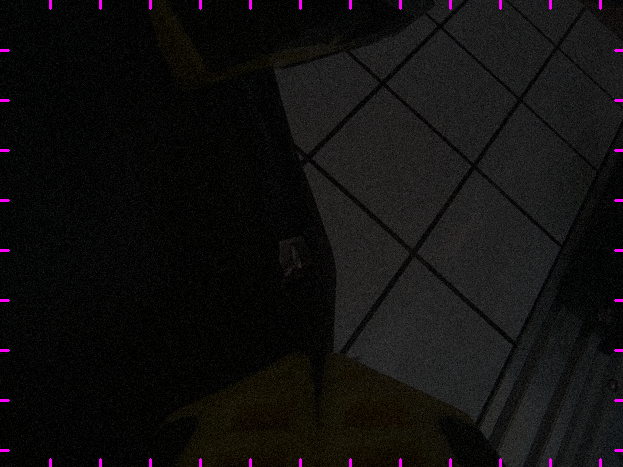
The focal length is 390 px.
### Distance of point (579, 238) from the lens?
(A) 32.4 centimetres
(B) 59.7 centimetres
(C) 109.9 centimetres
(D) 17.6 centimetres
(A)

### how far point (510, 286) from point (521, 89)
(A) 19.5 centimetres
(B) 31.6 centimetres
(A)

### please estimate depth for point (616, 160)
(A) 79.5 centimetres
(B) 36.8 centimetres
(B)

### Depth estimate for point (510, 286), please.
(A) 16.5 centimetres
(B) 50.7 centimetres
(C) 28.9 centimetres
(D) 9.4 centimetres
(C)

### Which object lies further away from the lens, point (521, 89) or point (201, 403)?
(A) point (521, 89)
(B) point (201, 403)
(A)

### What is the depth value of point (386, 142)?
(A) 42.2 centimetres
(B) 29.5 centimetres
(B)

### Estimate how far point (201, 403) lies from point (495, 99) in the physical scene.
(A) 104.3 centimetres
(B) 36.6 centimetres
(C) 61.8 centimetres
(B)

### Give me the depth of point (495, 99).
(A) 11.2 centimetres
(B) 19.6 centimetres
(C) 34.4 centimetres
(C)

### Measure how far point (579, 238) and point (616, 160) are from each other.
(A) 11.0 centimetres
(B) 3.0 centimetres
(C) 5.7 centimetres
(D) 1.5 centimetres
(A)

